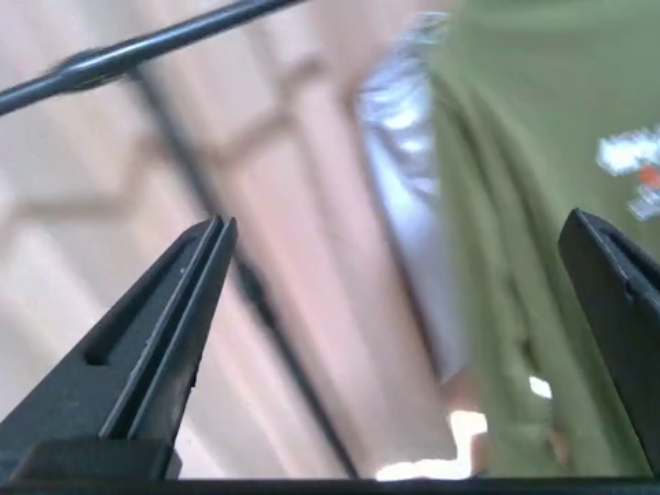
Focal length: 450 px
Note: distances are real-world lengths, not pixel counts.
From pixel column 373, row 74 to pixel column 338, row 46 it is seventy-three millimetres.
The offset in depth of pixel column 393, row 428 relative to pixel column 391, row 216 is two hundred ninety-six millimetres.
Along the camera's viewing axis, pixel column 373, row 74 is seven hundred thirty-eight millimetres out.
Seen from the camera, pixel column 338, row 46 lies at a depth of seven hundred five millimetres.
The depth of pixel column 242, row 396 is nine hundred two millimetres.
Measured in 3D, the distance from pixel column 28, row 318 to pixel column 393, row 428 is seven hundred sixty-seven millimetres.
